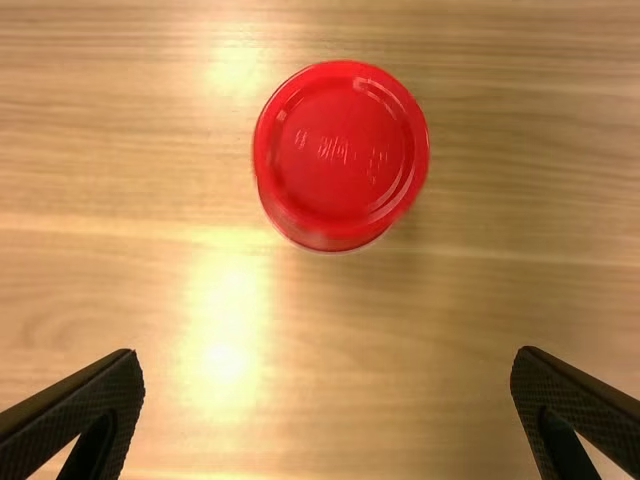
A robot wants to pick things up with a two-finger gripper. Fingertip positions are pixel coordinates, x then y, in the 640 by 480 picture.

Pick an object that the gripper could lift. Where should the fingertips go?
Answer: [[243, 119], [429, 200]]

